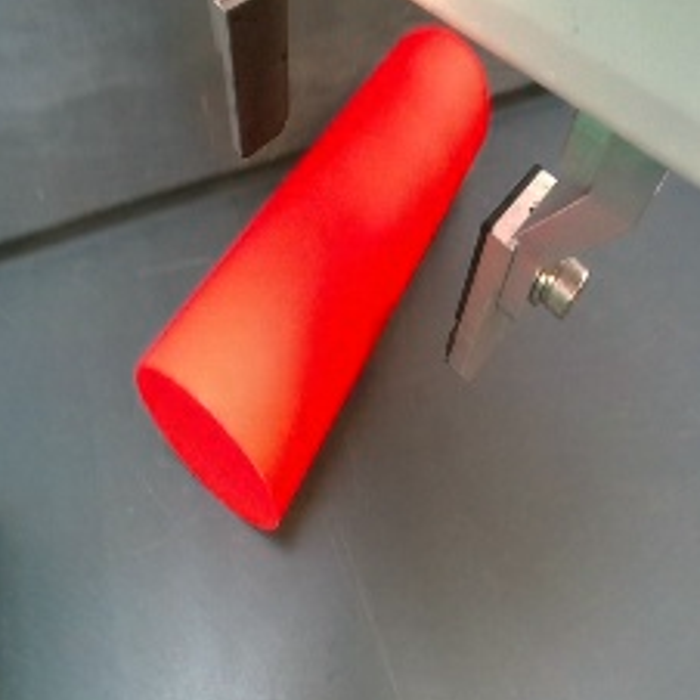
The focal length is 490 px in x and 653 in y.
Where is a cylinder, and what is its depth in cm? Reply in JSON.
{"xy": [249, 379], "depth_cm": 11.9}
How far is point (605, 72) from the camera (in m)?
0.061
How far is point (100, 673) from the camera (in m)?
0.129
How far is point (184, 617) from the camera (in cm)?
13.6
